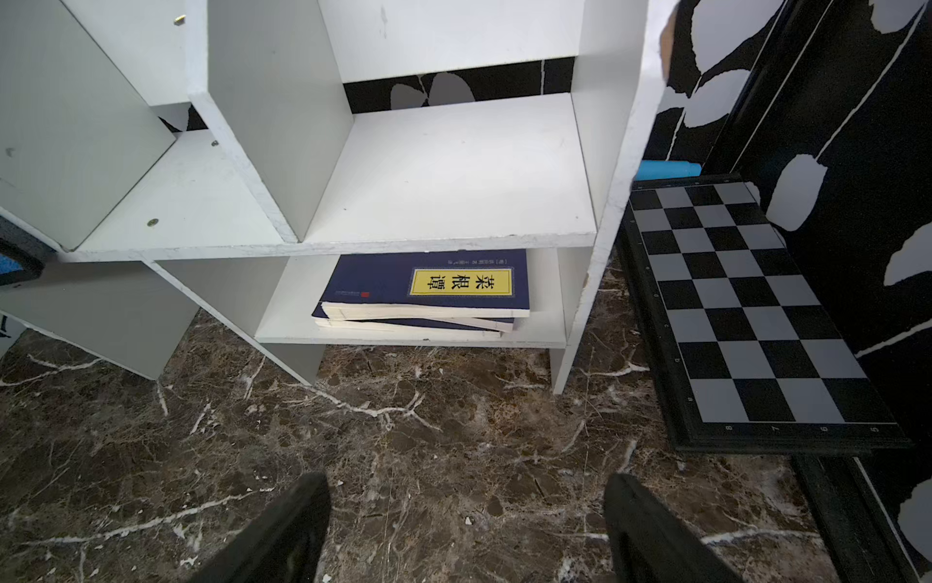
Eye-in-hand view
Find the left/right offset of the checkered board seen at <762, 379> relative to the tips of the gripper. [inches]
Right: 11.8 inches.

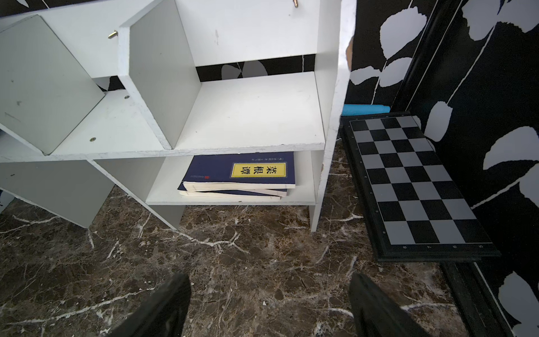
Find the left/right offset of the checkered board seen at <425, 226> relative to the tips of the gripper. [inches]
Right: 11.3 inches.

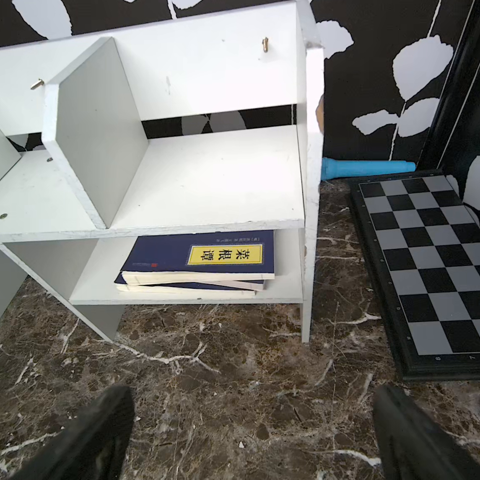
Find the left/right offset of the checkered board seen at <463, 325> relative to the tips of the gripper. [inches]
Right: 11.0 inches.

